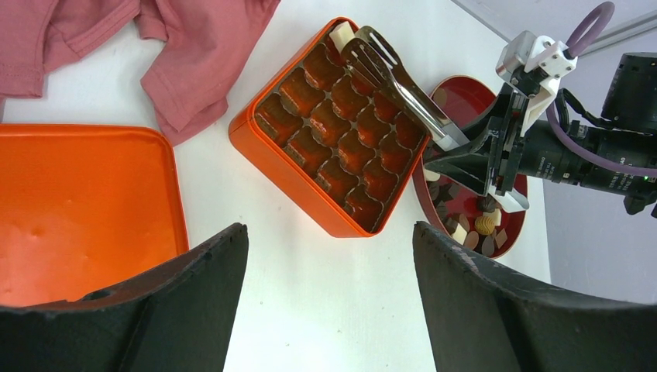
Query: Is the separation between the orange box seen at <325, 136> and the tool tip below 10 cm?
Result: No.
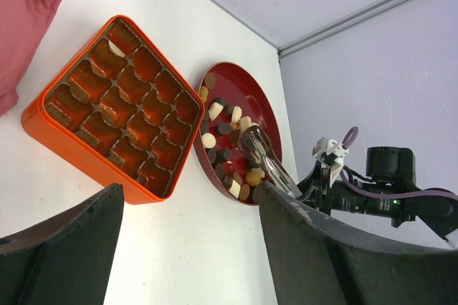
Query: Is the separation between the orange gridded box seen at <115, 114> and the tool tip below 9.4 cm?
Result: No.
